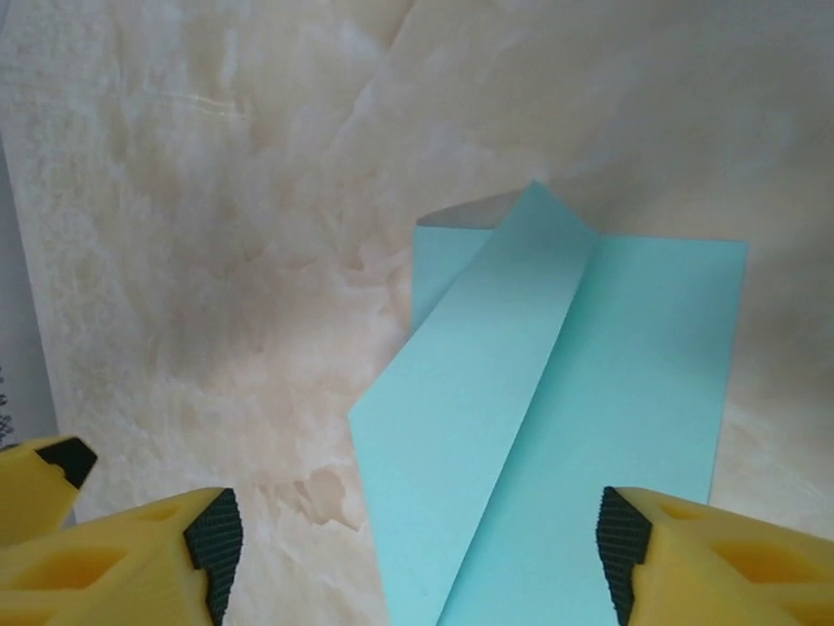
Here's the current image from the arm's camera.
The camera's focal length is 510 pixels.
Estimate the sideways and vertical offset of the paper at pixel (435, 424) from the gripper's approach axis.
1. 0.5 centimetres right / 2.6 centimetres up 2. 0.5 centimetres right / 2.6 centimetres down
2.
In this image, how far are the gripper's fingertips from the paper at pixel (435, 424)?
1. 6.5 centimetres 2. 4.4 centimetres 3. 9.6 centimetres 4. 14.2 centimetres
1.
